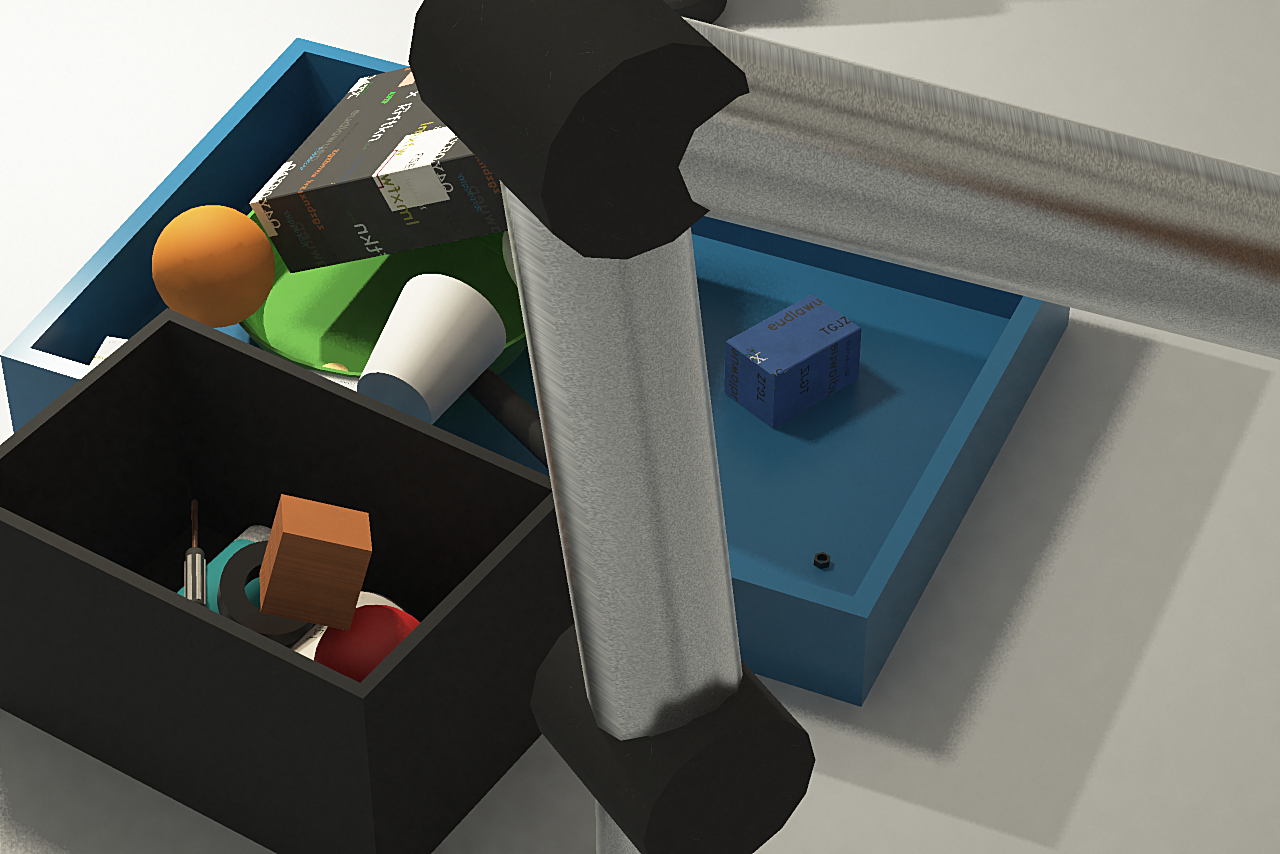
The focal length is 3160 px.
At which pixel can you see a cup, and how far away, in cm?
[432, 347], 200.1 cm

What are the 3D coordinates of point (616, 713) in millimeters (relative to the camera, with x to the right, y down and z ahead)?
(-12, 142, 1564)

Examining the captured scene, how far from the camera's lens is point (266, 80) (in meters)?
2.280

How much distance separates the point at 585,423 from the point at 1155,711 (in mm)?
618

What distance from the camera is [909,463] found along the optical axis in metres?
2.073

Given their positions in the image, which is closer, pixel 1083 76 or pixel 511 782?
pixel 511 782

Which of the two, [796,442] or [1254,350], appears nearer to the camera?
[1254,350]

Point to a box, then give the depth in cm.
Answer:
[792,360], 208.1 cm

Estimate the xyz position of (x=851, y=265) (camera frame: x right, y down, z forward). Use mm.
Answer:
(148, -113, 2216)

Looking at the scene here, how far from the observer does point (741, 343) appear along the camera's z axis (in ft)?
6.873

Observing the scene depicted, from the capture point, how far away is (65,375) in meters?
2.031

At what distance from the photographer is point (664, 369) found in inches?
55.17

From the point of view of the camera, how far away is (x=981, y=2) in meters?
2.491

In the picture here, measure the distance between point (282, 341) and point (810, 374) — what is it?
1.197 ft

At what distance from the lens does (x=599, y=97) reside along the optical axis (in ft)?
4.137

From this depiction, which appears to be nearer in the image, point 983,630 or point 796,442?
point 983,630

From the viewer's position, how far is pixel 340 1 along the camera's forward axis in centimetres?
249.3

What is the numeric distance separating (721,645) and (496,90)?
368mm

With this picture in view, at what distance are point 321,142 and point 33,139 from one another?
11.76 inches
